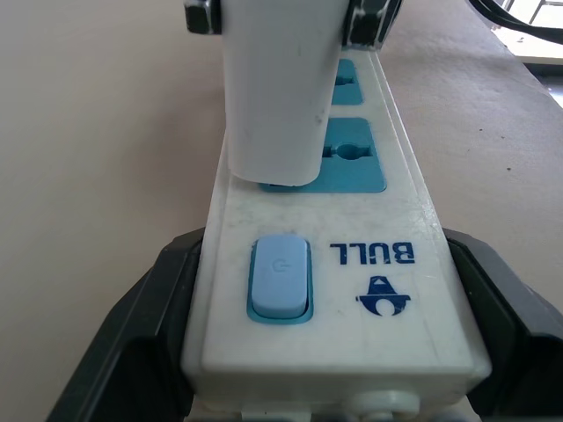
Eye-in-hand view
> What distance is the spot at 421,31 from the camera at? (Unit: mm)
236
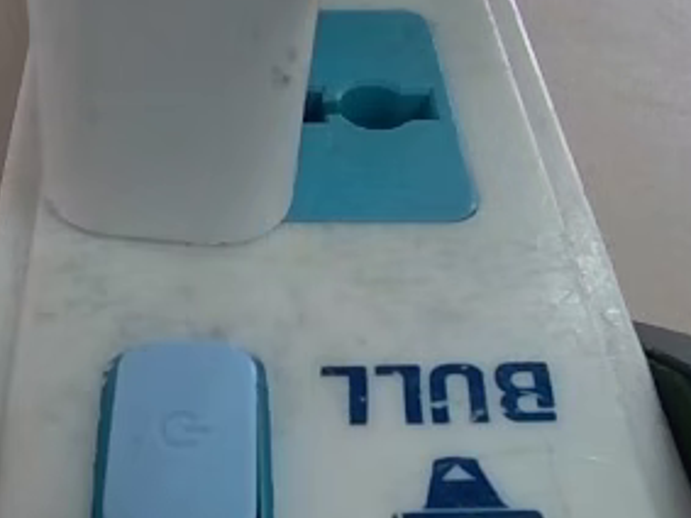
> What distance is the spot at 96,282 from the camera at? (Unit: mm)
85
